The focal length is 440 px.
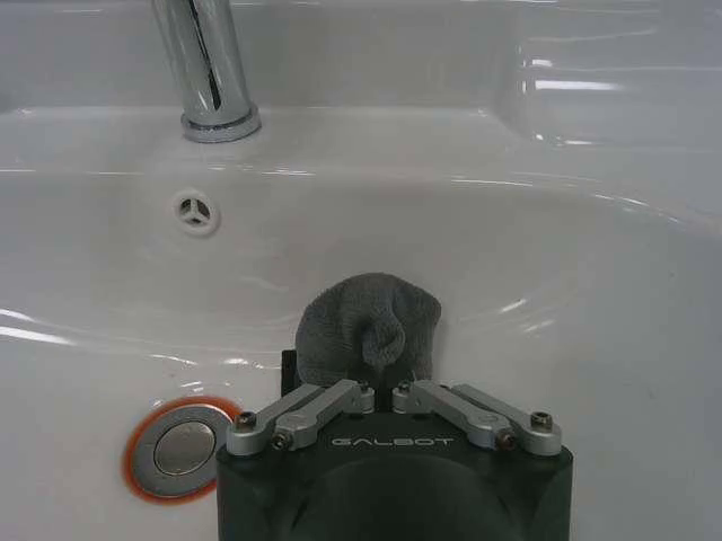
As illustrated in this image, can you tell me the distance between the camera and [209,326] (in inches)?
11.31

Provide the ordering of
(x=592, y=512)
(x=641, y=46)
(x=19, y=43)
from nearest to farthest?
(x=592, y=512) < (x=641, y=46) < (x=19, y=43)

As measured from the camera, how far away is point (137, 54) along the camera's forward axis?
0.993ft

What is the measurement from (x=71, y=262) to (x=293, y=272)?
143mm

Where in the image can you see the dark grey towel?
[361,322]

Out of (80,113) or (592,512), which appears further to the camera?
(80,113)

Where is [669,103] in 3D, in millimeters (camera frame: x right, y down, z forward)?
(181, -99, 249)

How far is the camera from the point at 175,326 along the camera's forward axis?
0.945ft

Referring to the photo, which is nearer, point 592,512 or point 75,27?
point 592,512

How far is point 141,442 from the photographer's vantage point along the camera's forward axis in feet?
0.867

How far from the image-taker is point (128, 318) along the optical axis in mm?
287

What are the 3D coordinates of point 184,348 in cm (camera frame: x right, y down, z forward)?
(-11.3, 4.9, 29.0)

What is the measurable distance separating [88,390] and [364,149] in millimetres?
232

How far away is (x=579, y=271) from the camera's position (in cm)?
23.6

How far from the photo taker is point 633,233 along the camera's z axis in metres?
0.214

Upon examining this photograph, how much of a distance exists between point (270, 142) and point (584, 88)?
194mm

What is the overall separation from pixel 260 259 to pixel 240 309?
38 mm

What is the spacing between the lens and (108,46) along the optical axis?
0.992 feet
